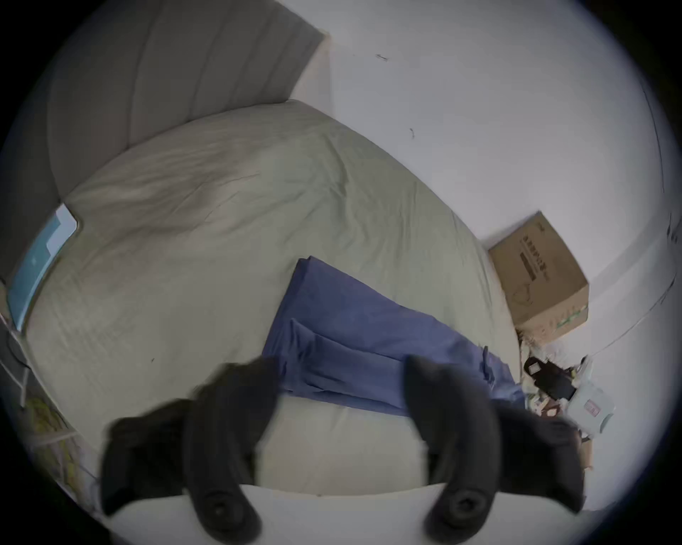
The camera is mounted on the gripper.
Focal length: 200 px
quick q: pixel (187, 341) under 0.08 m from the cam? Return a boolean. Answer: False
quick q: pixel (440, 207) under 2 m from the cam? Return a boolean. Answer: True
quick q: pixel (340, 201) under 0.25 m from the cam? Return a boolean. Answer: False
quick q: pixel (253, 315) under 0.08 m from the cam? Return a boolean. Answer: False
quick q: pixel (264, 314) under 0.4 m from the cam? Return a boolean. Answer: True
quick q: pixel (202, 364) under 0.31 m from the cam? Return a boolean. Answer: True
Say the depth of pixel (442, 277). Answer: 0.469 m
